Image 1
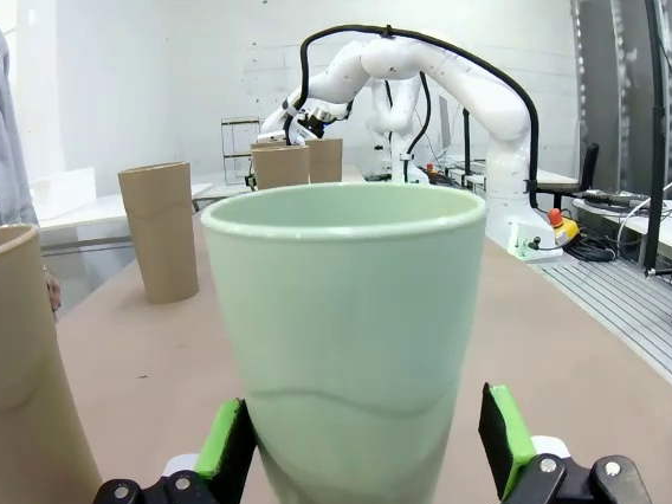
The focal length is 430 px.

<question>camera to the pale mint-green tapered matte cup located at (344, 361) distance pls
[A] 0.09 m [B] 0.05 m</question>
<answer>[A]</answer>
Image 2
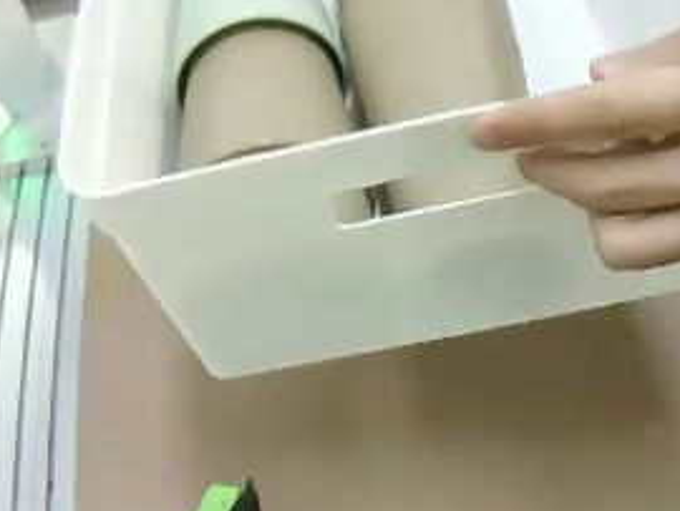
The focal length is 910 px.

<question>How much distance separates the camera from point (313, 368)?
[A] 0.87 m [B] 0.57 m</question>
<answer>[B]</answer>
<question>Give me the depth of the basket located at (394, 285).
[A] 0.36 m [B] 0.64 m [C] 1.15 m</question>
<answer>[A]</answer>
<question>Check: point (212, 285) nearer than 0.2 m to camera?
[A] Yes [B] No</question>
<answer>[B]</answer>
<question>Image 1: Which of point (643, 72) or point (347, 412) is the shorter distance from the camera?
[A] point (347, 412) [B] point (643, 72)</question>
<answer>[A]</answer>
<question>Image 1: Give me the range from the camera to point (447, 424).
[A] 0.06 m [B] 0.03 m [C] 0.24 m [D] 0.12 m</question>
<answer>[D]</answer>
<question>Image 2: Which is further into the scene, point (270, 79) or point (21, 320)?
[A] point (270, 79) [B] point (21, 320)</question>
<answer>[B]</answer>
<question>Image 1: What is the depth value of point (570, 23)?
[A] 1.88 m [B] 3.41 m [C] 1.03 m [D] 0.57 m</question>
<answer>[B]</answer>
